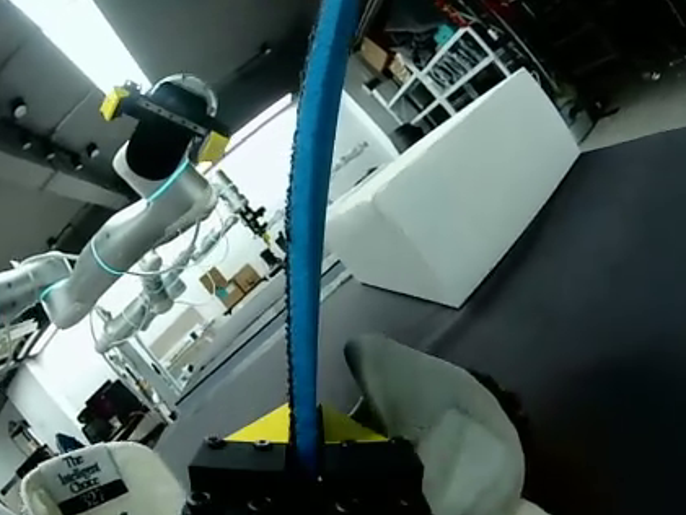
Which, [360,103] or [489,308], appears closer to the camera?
[489,308]

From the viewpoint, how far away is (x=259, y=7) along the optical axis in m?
3.283

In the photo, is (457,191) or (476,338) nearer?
(476,338)

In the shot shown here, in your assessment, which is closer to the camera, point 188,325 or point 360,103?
point 188,325

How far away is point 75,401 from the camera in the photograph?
3.909m

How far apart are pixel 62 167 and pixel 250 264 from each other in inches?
105.00

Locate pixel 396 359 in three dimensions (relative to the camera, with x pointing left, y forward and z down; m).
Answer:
(-0.021, 0.124, 0.038)

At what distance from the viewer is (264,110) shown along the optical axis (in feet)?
14.942

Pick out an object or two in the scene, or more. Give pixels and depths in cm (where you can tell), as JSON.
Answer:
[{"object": "shoe", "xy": [450, 453]}, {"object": "insole", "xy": [315, 191], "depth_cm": 7.6}]

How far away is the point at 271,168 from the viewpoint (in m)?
4.707

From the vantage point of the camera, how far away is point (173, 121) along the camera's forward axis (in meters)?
0.311

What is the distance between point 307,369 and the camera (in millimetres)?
84

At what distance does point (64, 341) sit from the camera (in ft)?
13.138

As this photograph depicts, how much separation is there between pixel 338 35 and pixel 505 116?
13.69 inches

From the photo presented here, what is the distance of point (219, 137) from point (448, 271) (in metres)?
0.248

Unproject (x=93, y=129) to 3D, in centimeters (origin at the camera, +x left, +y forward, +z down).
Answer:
(271.2, 287.8, -150.0)

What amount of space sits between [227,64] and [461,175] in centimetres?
481.4

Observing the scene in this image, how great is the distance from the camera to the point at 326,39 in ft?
0.229
